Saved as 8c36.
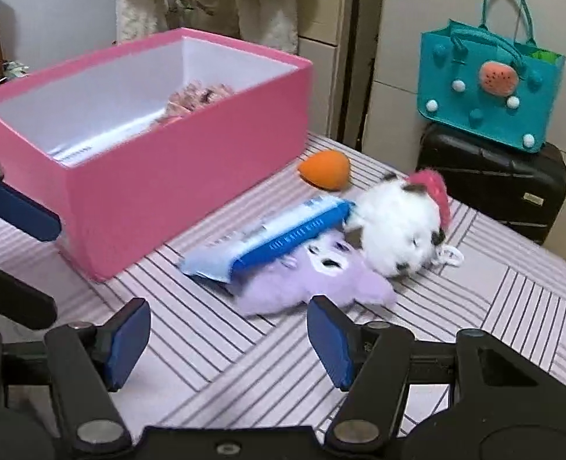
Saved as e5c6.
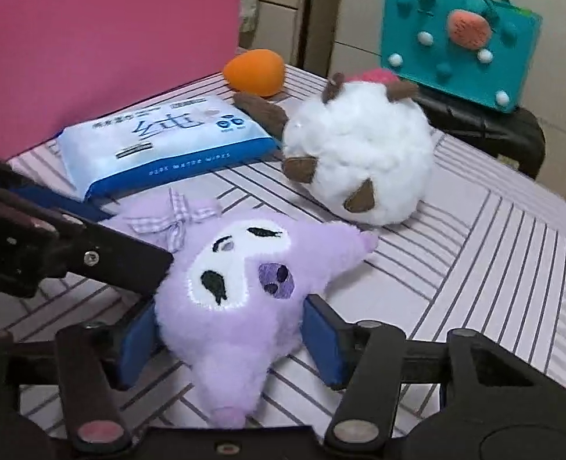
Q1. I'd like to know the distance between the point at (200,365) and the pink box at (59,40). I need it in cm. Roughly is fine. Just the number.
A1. 22

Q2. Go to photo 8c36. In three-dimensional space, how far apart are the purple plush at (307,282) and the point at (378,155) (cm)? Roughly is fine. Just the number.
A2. 100

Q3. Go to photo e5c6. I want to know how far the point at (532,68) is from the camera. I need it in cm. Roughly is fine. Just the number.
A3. 82

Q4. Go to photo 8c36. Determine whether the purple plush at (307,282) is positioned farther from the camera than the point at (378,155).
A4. nope

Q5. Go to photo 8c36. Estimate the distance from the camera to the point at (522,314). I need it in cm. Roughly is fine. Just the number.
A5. 33

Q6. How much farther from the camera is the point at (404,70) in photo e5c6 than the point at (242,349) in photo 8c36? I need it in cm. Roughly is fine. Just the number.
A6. 52

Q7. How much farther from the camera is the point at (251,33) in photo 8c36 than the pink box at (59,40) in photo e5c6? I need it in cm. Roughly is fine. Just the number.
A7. 102

